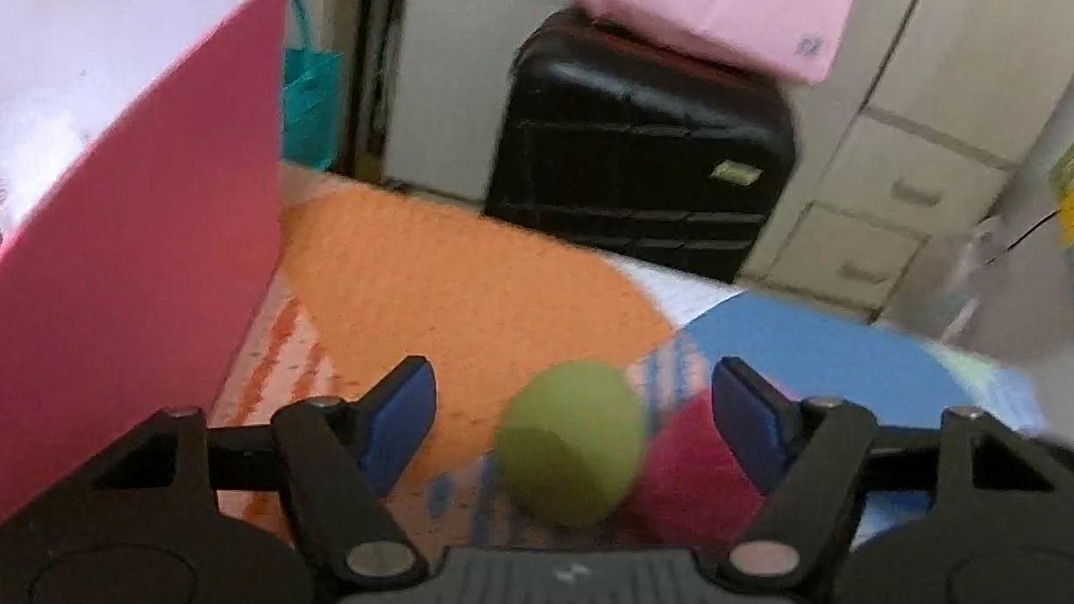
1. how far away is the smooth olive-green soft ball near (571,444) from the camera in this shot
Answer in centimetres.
15.5cm
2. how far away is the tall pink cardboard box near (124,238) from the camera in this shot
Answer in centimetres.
9.9cm
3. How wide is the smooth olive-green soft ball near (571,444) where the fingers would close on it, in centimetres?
4.0cm
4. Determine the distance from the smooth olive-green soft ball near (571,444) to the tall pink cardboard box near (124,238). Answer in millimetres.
112mm
